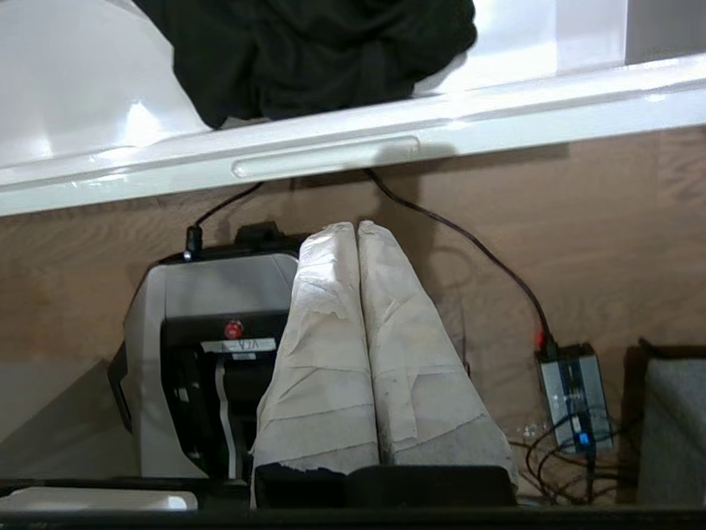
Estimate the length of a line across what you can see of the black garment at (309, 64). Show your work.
True size ≈ 24.0 cm
Endpoints: (173, 64), (447, 64)
Apparent size = 447 - 173 = 274 px
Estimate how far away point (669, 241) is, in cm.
79.3
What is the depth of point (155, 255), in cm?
102.2
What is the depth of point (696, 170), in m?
0.747
